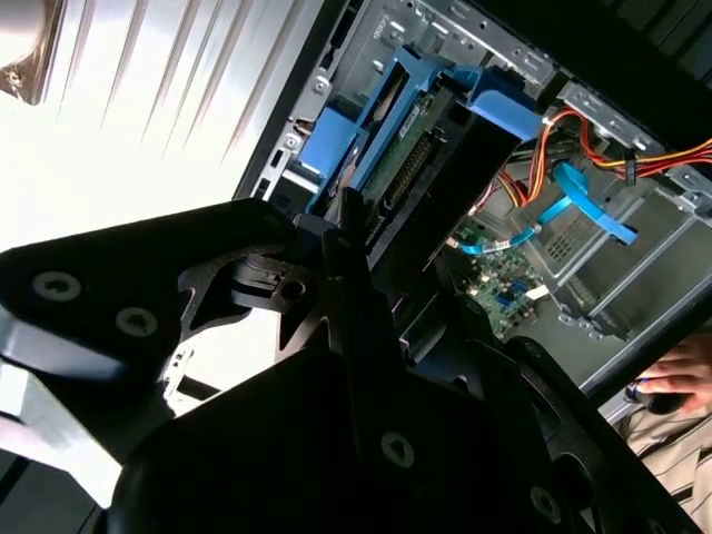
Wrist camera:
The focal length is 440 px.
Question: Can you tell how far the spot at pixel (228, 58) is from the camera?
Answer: 405 millimetres

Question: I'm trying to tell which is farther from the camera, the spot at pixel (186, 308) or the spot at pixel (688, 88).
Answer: the spot at pixel (688, 88)

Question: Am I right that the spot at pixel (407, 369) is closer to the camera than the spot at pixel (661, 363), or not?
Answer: yes

